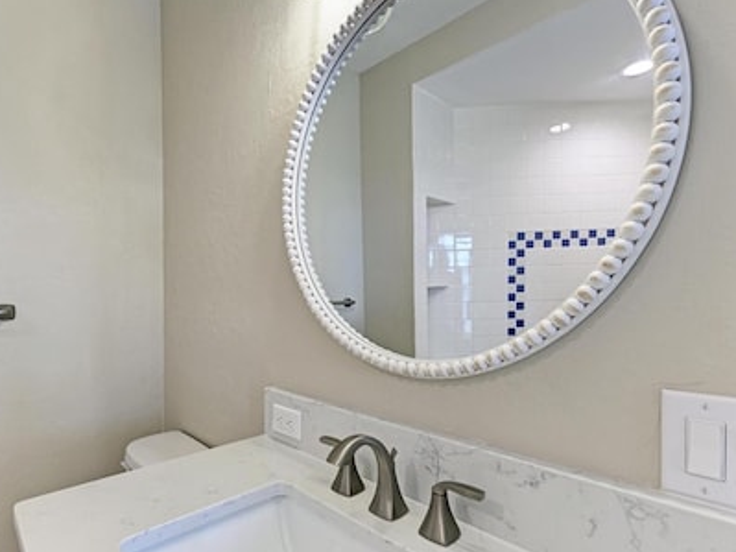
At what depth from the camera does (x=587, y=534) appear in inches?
22.0

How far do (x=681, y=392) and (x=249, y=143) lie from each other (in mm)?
965

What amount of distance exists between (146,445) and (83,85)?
107 cm

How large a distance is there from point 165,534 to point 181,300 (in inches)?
33.2

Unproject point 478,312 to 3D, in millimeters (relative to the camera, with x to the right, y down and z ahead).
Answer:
(157, 57, 692)

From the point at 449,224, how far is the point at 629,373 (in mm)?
321

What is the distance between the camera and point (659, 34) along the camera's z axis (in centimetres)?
54

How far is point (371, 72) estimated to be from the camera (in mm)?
871

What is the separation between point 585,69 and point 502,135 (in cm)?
12

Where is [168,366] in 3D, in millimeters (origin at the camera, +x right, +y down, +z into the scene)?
(-661, 299, 1433)

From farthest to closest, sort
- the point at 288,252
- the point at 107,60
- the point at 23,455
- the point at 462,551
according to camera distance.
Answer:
the point at 107,60
the point at 23,455
the point at 288,252
the point at 462,551

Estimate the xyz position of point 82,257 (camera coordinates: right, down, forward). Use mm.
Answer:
(-853, -53, 1283)

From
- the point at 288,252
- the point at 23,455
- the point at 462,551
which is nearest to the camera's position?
the point at 462,551

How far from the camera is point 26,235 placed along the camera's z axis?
1.18 m

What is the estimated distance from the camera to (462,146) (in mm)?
724

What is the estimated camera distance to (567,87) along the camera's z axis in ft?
2.11

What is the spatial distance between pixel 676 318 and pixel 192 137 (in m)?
1.25

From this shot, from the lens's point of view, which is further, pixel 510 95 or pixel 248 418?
pixel 248 418

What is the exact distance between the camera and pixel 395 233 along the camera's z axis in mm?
836

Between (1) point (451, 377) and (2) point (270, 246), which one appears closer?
(1) point (451, 377)

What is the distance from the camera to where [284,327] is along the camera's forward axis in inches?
39.3

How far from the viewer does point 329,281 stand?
3.02ft
